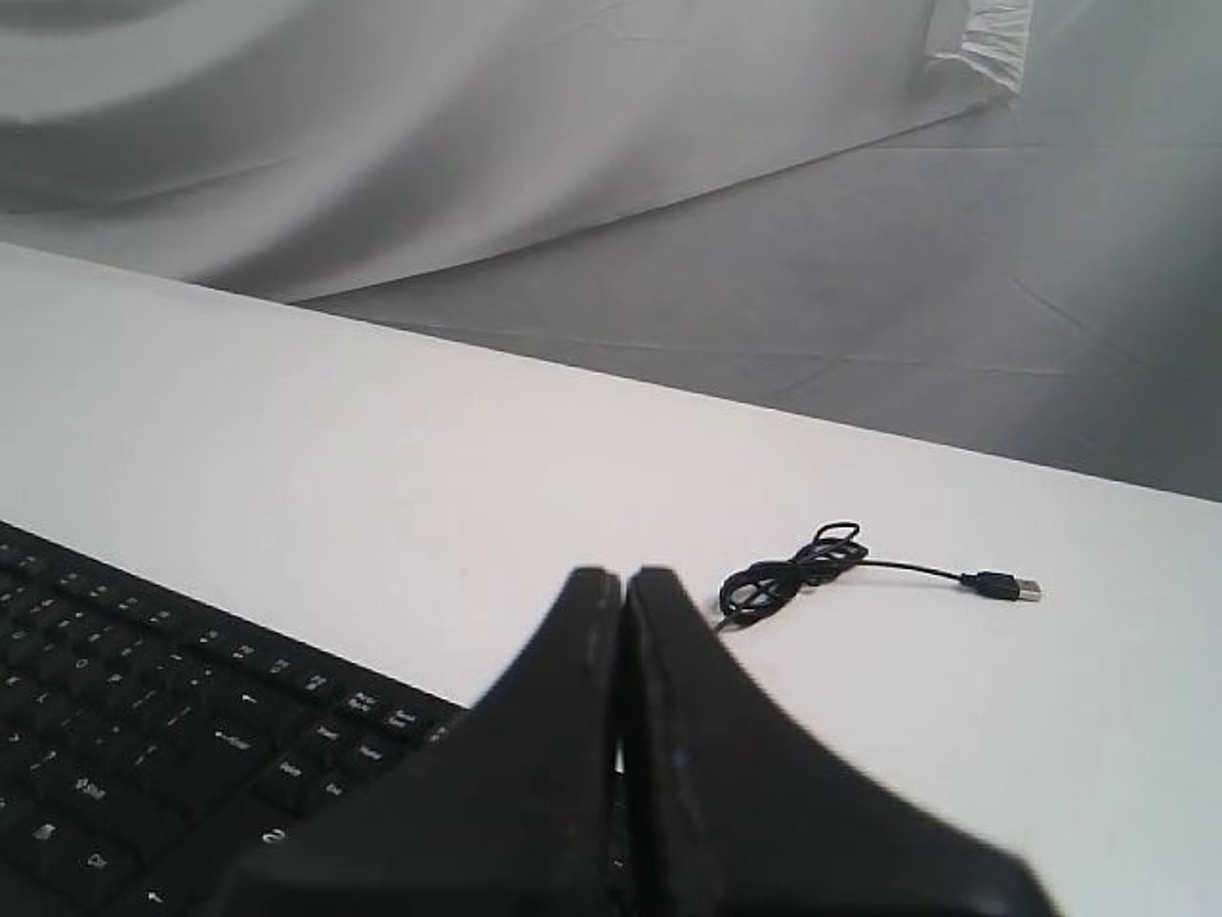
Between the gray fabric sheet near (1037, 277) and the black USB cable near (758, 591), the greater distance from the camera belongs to the gray fabric sheet.
